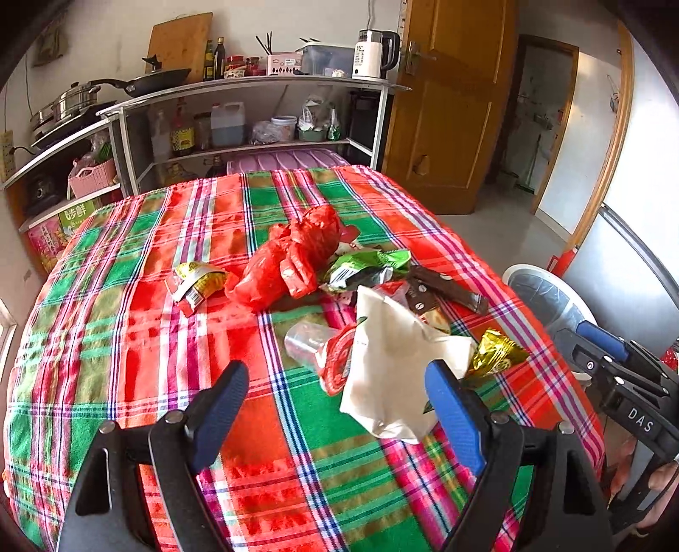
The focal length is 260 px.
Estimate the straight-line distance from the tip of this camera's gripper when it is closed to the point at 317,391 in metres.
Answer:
0.044

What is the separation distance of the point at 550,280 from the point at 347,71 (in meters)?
0.999

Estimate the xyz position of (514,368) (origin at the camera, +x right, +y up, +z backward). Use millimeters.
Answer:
(153, -65, -178)

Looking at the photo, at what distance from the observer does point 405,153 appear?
1126 mm

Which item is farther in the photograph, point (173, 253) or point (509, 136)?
point (509, 136)

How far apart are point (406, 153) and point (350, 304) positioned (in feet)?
3.951

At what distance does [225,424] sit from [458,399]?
3.27 inches

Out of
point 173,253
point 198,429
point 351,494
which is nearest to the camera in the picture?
point 198,429

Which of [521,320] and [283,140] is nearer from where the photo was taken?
[521,320]

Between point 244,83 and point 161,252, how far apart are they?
779 millimetres

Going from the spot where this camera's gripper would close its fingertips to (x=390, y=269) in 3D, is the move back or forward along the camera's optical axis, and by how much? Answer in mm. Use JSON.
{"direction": "forward", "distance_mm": 51}

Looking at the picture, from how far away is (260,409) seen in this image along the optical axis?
0.481 ft

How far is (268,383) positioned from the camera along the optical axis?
0.527 feet

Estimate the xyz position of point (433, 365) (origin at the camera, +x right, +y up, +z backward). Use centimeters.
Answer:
(4.2, -3.1, -10.2)

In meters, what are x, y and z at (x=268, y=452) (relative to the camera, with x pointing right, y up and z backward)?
(-0.039, -0.093, -0.127)

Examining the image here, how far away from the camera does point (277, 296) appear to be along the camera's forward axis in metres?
0.194

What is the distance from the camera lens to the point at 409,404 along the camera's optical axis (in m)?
0.128

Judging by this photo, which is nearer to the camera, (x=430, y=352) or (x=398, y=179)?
(x=430, y=352)

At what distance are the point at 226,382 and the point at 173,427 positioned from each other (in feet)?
0.101

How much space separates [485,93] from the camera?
3.082 feet

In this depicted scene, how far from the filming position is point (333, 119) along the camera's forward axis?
104.5 cm

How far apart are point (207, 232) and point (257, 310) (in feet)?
0.471

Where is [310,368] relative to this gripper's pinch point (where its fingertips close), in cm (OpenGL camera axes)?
(-1.7, -1.6, -3.8)

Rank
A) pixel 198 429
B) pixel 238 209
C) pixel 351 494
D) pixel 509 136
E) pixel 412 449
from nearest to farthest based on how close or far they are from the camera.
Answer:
pixel 198 429
pixel 351 494
pixel 412 449
pixel 238 209
pixel 509 136

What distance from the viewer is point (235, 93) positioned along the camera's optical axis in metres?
0.896

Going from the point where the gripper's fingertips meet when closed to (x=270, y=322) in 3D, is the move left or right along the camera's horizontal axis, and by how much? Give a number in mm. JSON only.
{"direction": "left", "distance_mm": 49}

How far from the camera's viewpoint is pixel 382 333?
150 millimetres
